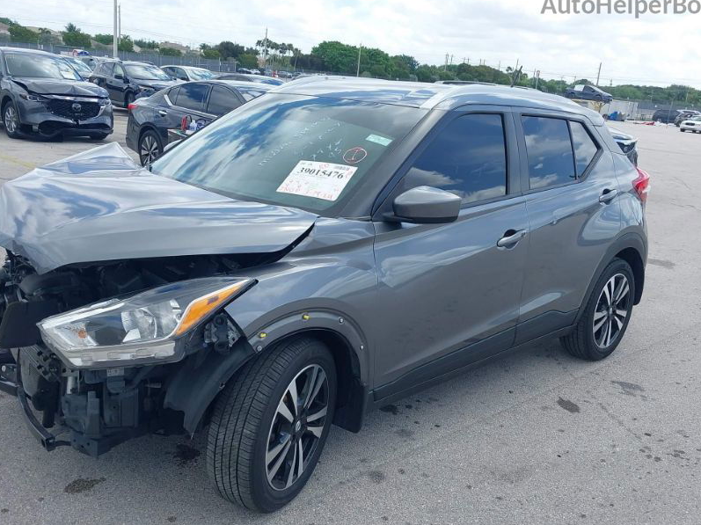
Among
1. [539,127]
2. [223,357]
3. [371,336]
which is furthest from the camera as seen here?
[539,127]

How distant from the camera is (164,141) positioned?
12.4 meters

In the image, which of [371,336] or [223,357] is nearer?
[223,357]

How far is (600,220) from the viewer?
4837mm

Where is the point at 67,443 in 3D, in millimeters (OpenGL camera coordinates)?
(-1123, -719, -2957)

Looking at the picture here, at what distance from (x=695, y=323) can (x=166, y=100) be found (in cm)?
937

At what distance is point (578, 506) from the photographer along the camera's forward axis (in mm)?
3462

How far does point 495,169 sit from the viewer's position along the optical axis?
4.14m

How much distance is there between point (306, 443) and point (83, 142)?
13650 millimetres

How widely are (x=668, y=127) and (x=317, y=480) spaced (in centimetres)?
6209

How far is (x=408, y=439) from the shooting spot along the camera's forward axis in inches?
156

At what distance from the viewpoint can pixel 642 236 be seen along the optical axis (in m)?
5.31

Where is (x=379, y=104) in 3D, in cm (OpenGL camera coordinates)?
(15, 84, -403)

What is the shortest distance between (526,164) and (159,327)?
249 cm

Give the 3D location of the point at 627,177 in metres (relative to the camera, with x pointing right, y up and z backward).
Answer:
(1.94, 0.60, -5.30)

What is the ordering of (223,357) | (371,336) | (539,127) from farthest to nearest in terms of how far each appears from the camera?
(539,127) > (371,336) > (223,357)

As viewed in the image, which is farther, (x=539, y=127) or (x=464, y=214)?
(x=539, y=127)

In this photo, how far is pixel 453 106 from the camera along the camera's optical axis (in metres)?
3.94

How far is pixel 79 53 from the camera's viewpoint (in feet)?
164

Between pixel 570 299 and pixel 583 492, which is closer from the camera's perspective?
pixel 583 492

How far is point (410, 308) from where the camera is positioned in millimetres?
3534

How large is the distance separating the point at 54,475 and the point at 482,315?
2238 millimetres

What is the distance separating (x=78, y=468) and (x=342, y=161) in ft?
6.19
